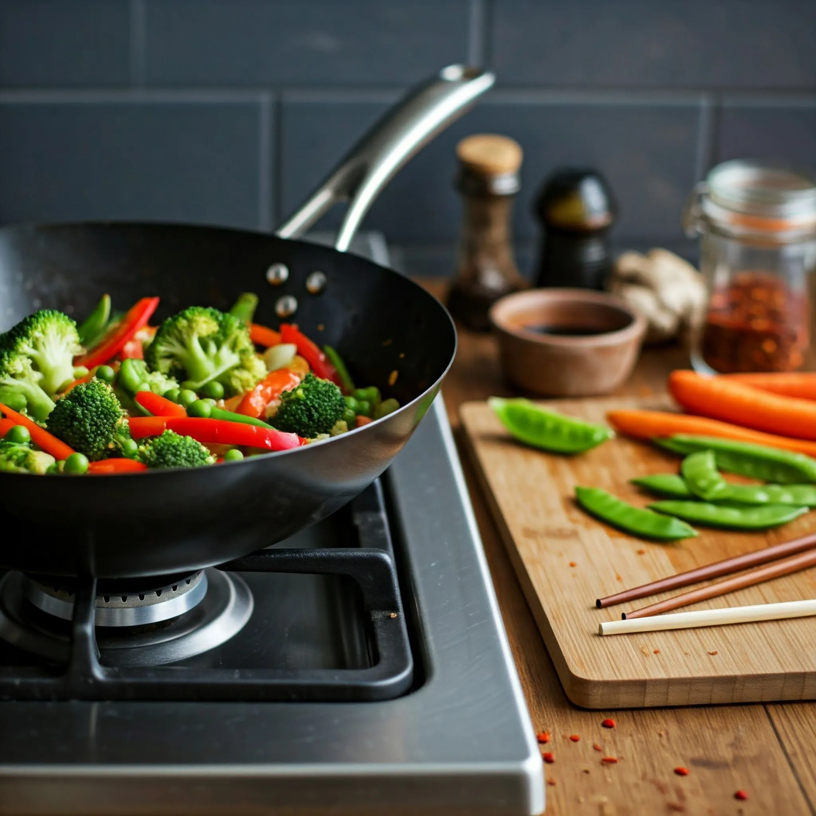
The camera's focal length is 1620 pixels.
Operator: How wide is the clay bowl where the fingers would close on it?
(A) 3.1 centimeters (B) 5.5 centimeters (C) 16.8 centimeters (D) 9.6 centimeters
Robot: D
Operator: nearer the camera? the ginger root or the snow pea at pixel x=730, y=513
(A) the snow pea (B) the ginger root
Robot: A
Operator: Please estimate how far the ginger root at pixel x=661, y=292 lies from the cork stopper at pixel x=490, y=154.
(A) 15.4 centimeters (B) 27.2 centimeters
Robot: A
